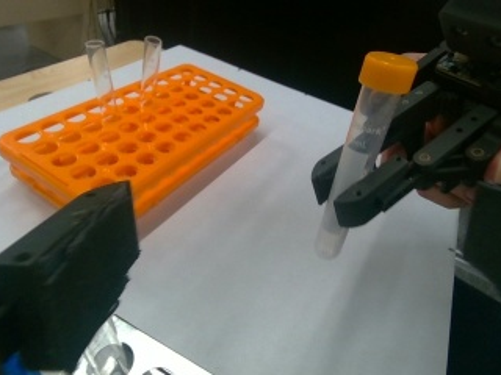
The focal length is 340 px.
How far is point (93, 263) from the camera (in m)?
0.07
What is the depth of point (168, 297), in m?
0.25
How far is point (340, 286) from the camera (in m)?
0.28
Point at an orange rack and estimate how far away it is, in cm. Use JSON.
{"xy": [146, 141], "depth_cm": 31.6}
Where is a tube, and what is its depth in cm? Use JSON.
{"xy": [387, 74], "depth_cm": 13.1}
